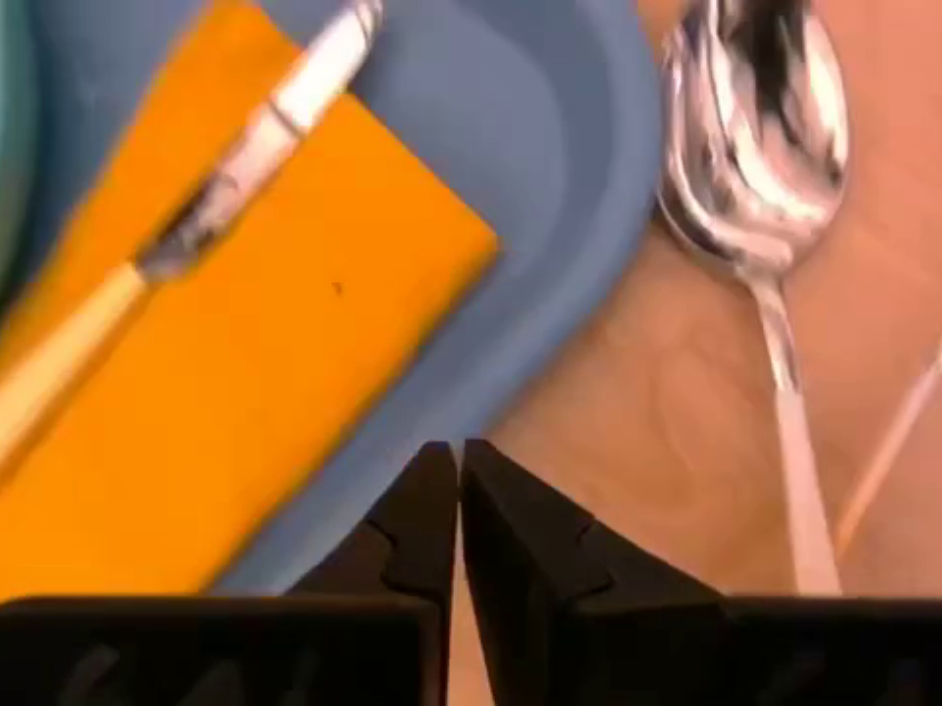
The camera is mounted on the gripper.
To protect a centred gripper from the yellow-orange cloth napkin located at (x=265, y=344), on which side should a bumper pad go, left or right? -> left
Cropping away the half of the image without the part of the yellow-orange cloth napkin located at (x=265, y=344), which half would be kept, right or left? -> left
